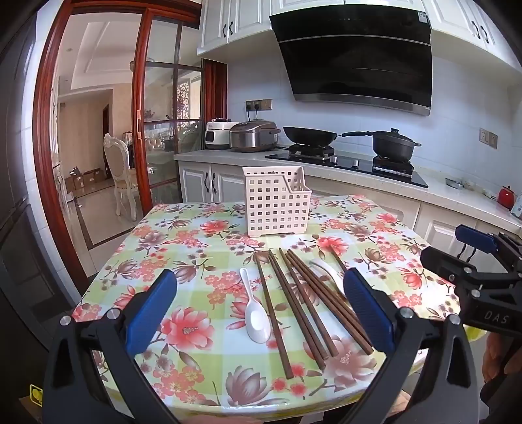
Does the cream perforated basket at pixel (x=278, y=195) measure under 30 cm across?
[A] Yes
[B] No
-> A
In image coordinates, must the rice cooker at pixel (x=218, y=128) move up or down to reach the cream perforated basket at pixel (x=278, y=195)?
[A] up
[B] down
-> B
where is the cream perforated basket at pixel (x=278, y=195) relative to the light plastic spoon at pixel (x=256, y=318) in camera left/right, up/down, forward/back terms?
[A] left: 4.3 cm, down: 17.8 cm and forward: 18.9 cm
[B] left: 4.3 cm, up: 17.8 cm and forward: 18.9 cm
[C] right: 4.3 cm, down: 17.8 cm and forward: 18.9 cm
[D] right: 4.3 cm, up: 17.8 cm and forward: 18.9 cm
-> D
